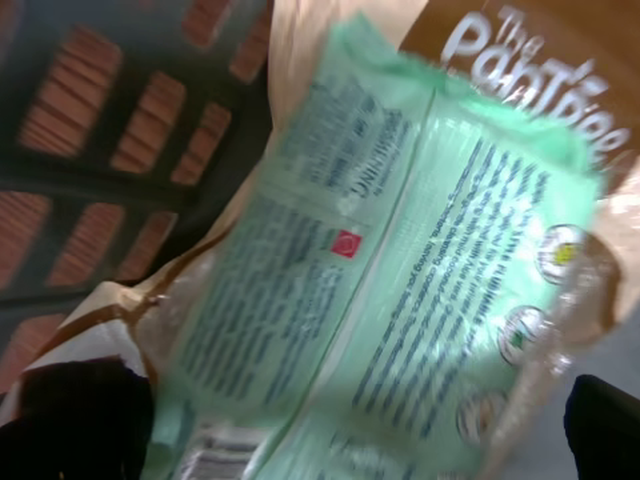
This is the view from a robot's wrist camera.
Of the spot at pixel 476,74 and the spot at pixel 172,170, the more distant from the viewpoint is the spot at pixel 172,170.
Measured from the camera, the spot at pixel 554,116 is 96 mm away.
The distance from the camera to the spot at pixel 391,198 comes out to 85 mm.
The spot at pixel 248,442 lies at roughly 91 mm from the camera.
